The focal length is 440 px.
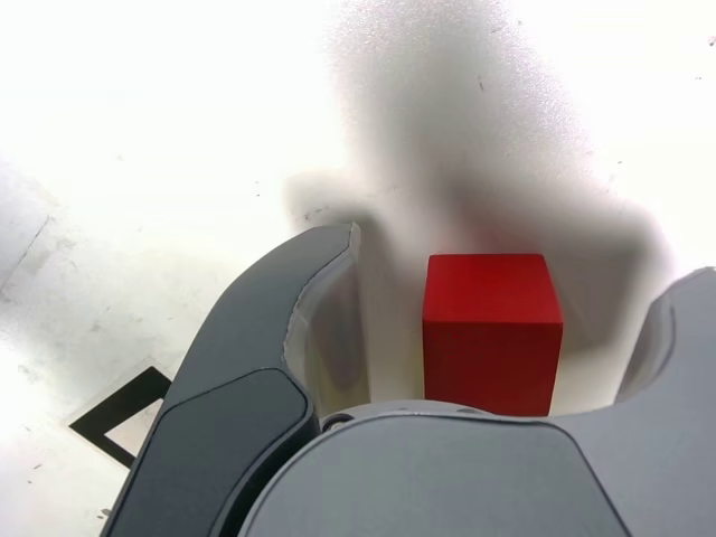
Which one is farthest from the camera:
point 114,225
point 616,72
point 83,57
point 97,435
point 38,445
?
point 38,445

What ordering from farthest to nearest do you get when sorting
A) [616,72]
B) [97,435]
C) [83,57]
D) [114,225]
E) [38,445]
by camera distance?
[38,445] > [97,435] > [114,225] > [83,57] > [616,72]

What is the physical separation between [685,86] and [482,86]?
0.054m

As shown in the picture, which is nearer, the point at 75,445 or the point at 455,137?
the point at 455,137

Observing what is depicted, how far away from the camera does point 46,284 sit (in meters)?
0.211

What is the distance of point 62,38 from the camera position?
5.69 inches

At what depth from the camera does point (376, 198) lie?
0.154 meters

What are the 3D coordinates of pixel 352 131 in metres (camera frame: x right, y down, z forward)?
(-0.001, -0.045, 0.143)

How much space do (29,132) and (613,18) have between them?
20.1cm

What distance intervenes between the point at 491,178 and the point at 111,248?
160mm

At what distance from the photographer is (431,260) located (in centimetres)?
15.8

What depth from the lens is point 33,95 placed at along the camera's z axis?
158 mm

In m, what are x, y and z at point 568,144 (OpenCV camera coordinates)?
(0.065, -0.038, 0.132)

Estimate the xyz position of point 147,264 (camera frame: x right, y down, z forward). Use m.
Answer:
(-0.091, -0.002, 0.191)

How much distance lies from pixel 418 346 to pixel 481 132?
0.301 feet

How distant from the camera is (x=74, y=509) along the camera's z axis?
1.130ft

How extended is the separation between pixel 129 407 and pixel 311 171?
192 mm

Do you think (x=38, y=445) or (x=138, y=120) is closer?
(x=138, y=120)

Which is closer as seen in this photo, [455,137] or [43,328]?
[455,137]

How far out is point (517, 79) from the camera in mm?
125

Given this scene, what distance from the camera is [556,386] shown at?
0.183 metres

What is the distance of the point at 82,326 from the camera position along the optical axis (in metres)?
0.222

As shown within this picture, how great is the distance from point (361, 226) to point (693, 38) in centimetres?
10.7
